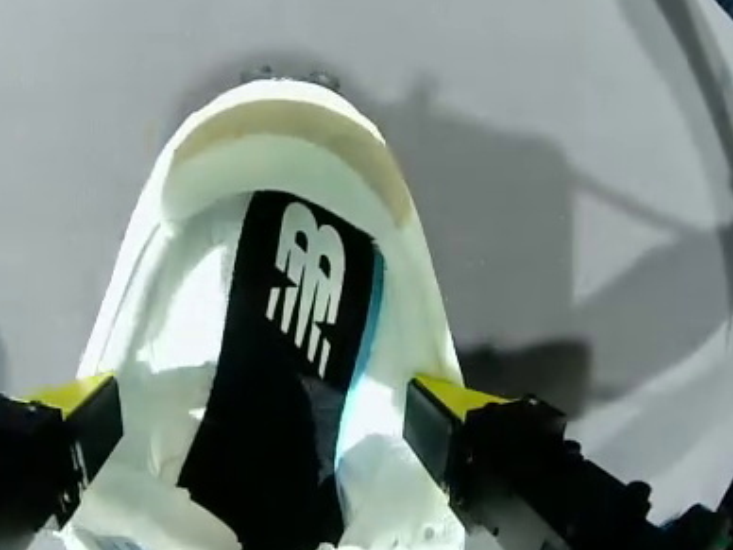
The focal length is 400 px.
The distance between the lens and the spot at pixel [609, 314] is 22.8 cm.
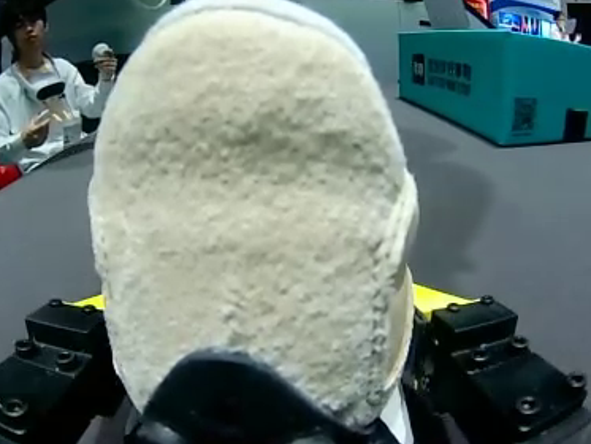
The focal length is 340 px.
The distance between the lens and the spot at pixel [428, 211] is 23.4 cm.
